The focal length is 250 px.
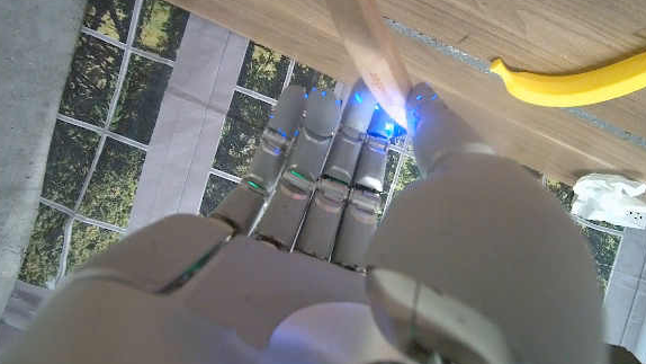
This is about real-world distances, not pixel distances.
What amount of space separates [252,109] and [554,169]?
0.74 metres

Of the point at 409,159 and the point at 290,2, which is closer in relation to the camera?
the point at 290,2

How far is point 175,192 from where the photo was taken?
624 mm

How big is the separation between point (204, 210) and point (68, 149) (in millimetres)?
350

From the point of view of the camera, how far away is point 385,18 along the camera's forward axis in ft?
1.21

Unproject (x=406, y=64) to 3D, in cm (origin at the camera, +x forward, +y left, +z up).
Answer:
(45.0, -14.9, 19.0)

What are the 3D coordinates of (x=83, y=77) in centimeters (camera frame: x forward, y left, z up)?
(63.1, 56.7, 22.8)

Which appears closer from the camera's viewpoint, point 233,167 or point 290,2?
point 290,2

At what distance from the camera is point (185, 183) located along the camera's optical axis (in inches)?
24.59

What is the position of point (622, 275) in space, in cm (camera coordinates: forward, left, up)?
(63.6, -79.6, -23.0)

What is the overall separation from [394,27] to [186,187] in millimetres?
549

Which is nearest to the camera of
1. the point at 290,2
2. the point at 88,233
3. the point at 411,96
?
the point at 411,96

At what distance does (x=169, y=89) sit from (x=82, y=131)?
229 millimetres

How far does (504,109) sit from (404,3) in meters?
0.27

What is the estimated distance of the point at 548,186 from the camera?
2.123ft

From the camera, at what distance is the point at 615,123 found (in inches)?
14.58

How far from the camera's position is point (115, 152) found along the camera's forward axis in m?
0.63

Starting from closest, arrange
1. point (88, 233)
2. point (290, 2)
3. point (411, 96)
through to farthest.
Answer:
1. point (411, 96)
2. point (290, 2)
3. point (88, 233)

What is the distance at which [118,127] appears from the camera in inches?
24.82

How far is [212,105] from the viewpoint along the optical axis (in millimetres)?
628

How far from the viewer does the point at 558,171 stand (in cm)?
59.2

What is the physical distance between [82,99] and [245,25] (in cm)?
43.5

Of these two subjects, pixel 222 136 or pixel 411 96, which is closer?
pixel 411 96
